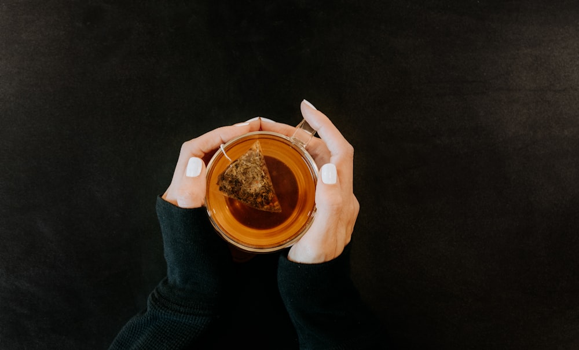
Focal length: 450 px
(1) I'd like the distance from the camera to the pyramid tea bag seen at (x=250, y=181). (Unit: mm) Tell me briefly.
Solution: Maybe 344 mm.
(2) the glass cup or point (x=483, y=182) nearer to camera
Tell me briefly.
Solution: the glass cup
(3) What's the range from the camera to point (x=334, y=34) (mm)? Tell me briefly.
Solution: Looks like 459 mm.
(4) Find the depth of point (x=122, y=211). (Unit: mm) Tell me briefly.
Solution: Approximately 456 mm.
